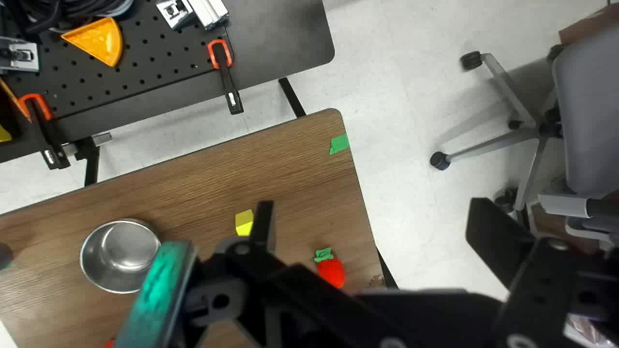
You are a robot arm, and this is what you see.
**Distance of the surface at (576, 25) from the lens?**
Estimated at 53.3 in.

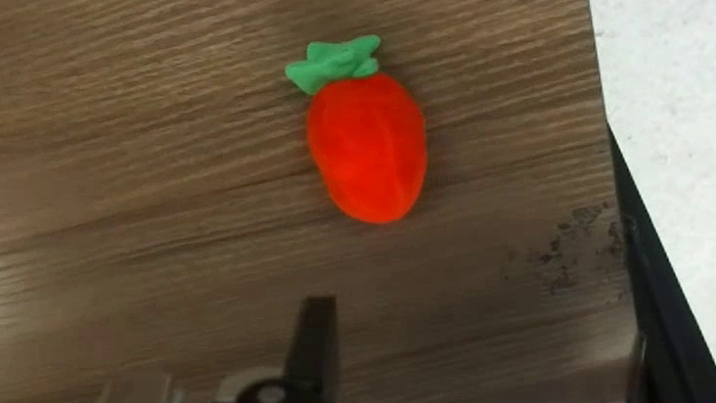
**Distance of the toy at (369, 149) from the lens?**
Estimated at 10.5 in.

